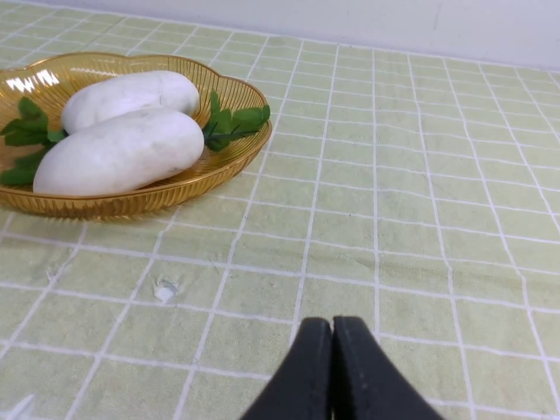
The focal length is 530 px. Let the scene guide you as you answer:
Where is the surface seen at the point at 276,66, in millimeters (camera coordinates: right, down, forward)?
(-4, -175, 653)

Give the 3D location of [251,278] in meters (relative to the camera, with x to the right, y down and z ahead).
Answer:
(-0.018, 0.044, 0.337)

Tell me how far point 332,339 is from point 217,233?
0.275 metres

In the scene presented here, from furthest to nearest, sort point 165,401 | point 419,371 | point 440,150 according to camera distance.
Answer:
point 440,150
point 419,371
point 165,401

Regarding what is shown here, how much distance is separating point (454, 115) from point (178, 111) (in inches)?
11.76

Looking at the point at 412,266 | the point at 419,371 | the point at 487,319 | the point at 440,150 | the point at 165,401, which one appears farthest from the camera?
the point at 440,150

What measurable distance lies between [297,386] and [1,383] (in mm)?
234

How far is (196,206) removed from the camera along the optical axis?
0.397 meters

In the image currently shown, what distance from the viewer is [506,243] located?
38.5cm

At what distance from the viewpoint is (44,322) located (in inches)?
11.80

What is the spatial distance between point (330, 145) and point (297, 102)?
3.83 inches

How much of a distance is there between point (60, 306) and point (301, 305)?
13.8 cm

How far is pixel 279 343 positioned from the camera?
0.295 metres

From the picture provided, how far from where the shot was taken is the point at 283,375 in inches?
3.49

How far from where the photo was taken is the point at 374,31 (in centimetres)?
72.9

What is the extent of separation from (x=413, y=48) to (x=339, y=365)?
710mm

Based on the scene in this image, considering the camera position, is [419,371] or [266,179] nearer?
[419,371]

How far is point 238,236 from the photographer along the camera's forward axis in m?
0.371

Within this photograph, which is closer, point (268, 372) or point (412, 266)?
point (268, 372)

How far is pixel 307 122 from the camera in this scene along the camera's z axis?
0.534 m

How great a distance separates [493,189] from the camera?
0.449 metres

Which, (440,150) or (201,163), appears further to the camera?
(440,150)

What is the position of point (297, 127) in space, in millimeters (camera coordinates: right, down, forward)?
(18, -81, 522)
